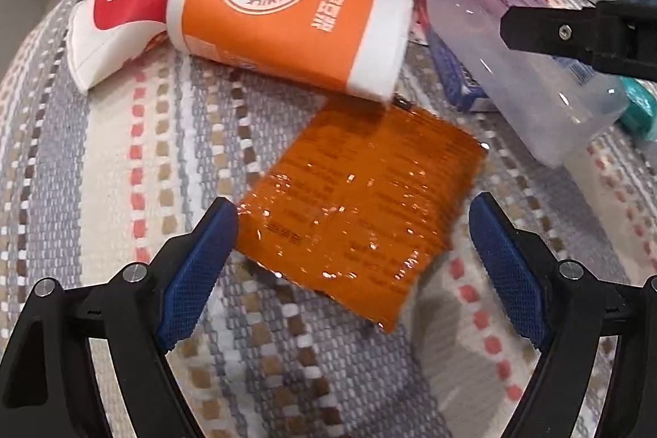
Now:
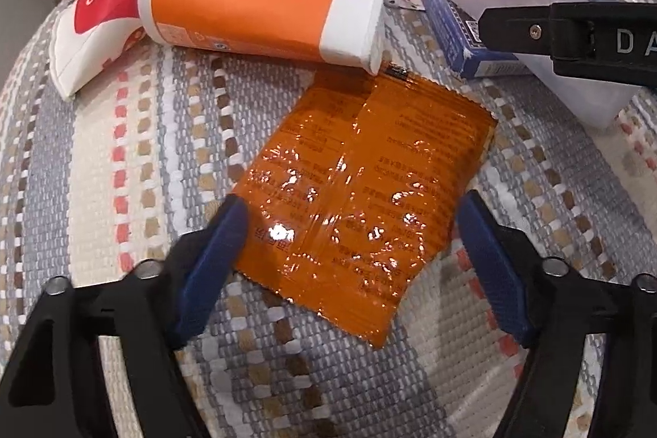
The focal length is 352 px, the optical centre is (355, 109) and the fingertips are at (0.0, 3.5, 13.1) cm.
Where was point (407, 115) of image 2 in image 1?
[414, 141]
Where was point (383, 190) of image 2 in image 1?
[389, 198]
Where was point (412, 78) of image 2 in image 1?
[415, 109]
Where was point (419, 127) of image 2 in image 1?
[421, 148]
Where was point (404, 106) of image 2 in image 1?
[408, 130]
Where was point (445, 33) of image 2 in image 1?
[446, 69]
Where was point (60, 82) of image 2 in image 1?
[78, 75]
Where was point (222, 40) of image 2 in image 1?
[252, 61]
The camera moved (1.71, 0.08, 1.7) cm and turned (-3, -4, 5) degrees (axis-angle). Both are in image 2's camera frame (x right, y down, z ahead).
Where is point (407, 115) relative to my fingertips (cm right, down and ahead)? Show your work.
Match in image 1: (414, 141)
Lens distortion: small
Corrected for the turn = (414, 141) rotated by (3, 4, -5) degrees = (441, 116)
Disparity in x = 441 − 407 = 34 px
Pixels from centre = 441 − 355 = 86 px
Depth = (focal length × move right − pixels from centre × move ahead) ÷ disparity = (352 × 1.71 − 86 × 1.7) ÷ 34 = (601.92 − 146.2) ÷ 34 = 455.72 ÷ 34 = 13.4 cm
Right of the camera = (x − centre x) × depth ÷ focal length = (407 − 355) × 13.4 ÷ 352 = 2.0 cm
Down from the camera = (y − centre y) × depth ÷ focal length = (115 − 109) × 13.4 ÷ 352 = 0.2 cm
Offset = (right, down, depth) − fingertips = (2.0, 0.2, 13.4) − (0.0, 3.5, 13.1) = (2.0, -3.3, 0.3) cm
Between the fingers? no
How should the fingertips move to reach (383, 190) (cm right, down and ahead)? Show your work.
Match in image 1: (389, 198)
Lens distortion: small
Corrected for the turn = (389, 198) rotated by (3, 4, -5) degrees = (420, 175)
Disparity in x = 420 − 383 = 37 px
Pixels from centre = 420 − 355 = 65 px
Depth = (focal length × move right − pixels from centre × move ahead) ÷ disparity = (352 × 1.71 − 65 × 1.7) ÷ 37 = (601.92 − 110.5) ÷ 37 = 491.42 ÷ 37 = 13.3 cm
Right of the camera = (x − centre x) × depth ÷ focal length = (383 − 355) × 13.3 ÷ 352 = 1.1 cm
Down from the camera = (y − centre y) × depth ÷ focal length = (190 − 109) × 13.3 ÷ 352 = 3.1 cm
Offset = (right, down, depth) − fingertips = (1.1, 3.1, 13.3) − (0.0, 3.5, 13.1) = (1.1, -0.4, 0.2) cm
Between the fingers? yes
